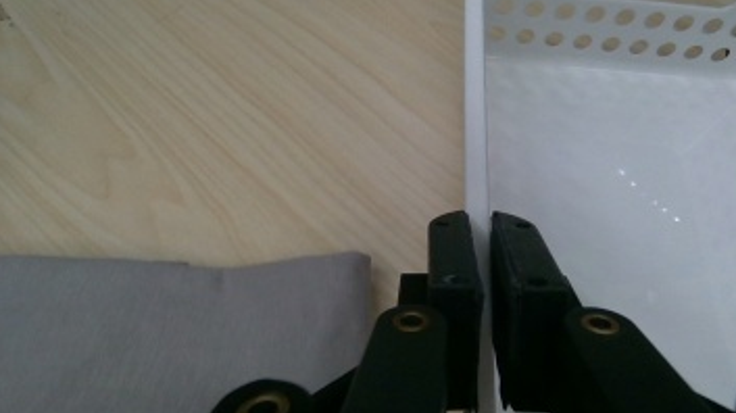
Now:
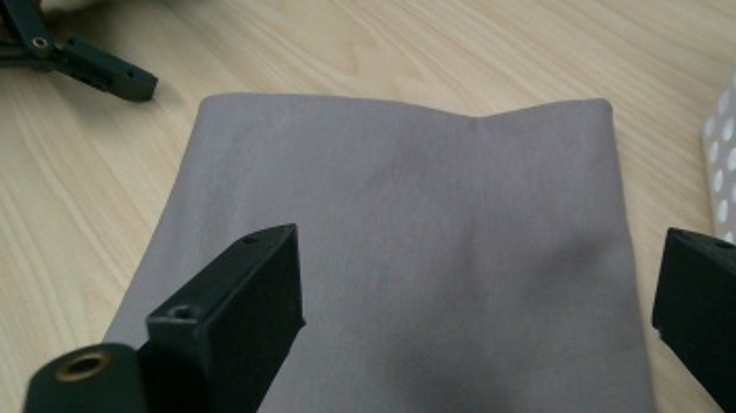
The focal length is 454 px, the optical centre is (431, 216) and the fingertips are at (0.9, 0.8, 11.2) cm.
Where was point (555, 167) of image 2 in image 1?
[291, 345]
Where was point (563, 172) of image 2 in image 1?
[298, 351]
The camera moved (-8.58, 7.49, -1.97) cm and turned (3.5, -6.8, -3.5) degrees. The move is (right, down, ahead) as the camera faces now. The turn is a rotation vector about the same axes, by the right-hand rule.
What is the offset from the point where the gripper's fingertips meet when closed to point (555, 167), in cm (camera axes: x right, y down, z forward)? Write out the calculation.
Same point in image 1: (291, 345)
Lens distortion: small
Without the rotation = (291, 345) rotated by (-3.5, 6.8, 3.5) degrees = (338, 364)
Parallax in x = 338 − 555 = -217 px
Pixels from centre = 338 − 431 = -93 px
Depth = (focal length × move right − pixels from centre × move ahead) / parallax = (454 × (-8.58) − (-93) × (-1.97)) / (-217) = (-3895.32 − 183.21) / (-217) = -4078.53 / (-217) = 18.8 cm
Right of the camera = (x − centre x) × depth / focal length = (555 − 431) × 18.8 / 454 = 5.1 cm
Down from the camera = (y − centre y) × depth / focal length = (167 − 216) × 18.8 / 454 = -2.0 cm
Offset = (right, down, depth) − fingertips = (5.1, -2.0, 18.8) − (0.9, 0.8, 11.2) = (4.2, -2.8, 7.6) cm
Would the fingertips close on that exact spot? no
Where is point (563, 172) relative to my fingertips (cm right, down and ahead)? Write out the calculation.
Same point in image 1: (298, 351)
Lens distortion: small
Without the rotation = (298, 351) rotated by (-3.5, 6.8, 3.5) degrees = (344, 371)
Parallax in x = 344 − 563 = -219 px
Pixels from centre = 344 − 431 = -87 px
Depth = (focal length × move right − pixels from centre × move ahead) / parallax = (454 × (-8.58) − (-87) × (-1.97)) / (-219) = (-3895.32 − 171.39) / (-219) = -4066.71 / (-219) = 18.6 cm
Right of the camera = (x − centre x) × depth / focal length = (563 − 431) × 18.6 / 454 = 5.4 cm
Down from the camera = (y − centre y) × depth / focal length = (172 − 216) × 18.6 / 454 = -1.8 cm
Offset = (right, down, depth) − fingertips = (5.4, -1.8, 18.6) − (0.9, 0.8, 11.2) = (4.5, -2.6, 7.4) cm
Would the fingertips close on that exact spot? no
